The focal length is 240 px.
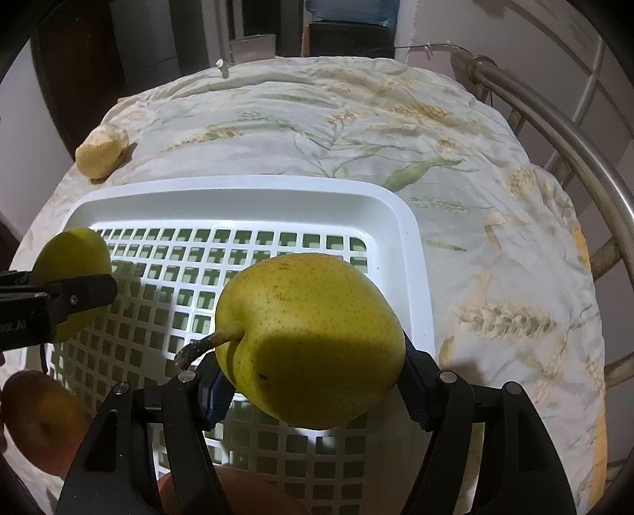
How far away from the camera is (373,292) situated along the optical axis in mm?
85

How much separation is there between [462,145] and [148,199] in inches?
13.79

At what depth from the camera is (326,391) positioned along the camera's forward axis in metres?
0.067

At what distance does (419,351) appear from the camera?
0.088 metres

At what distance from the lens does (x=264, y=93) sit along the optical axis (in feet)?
0.924

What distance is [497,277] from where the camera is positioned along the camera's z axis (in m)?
0.147

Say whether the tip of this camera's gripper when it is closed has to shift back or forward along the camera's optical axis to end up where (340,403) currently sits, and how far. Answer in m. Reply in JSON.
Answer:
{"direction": "back", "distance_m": 0.060}

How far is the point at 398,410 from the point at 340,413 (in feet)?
0.191

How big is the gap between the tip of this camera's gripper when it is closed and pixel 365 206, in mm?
85

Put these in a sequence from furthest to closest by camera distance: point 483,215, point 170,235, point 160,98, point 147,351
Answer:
point 160,98 > point 483,215 > point 170,235 > point 147,351

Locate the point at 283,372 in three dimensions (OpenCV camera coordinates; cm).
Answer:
(-0.9, 3.1, 6.5)

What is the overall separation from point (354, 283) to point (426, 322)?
0.196 ft

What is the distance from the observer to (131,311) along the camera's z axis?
132 millimetres

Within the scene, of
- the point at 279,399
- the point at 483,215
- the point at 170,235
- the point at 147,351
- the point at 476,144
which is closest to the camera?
the point at 279,399

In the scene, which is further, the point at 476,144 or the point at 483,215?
the point at 476,144

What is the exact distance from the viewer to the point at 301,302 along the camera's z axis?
0.232ft

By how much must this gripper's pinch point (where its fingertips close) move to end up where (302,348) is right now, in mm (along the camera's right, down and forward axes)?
(-5, -13, -64)

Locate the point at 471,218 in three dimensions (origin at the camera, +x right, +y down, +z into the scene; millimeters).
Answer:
(141, -41, 185)

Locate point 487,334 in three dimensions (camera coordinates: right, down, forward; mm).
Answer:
(113, 46, 125)

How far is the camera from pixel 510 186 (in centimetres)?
20.7

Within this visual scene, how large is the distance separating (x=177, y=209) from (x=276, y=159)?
0.105m

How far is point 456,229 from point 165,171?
0.945 feet

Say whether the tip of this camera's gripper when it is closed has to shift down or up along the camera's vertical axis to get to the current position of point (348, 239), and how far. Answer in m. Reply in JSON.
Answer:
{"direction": "up", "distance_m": 0.053}

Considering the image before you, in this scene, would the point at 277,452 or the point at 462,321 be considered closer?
the point at 277,452

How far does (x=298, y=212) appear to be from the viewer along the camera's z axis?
16.2cm

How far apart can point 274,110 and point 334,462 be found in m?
0.350

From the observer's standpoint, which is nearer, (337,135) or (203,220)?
(203,220)
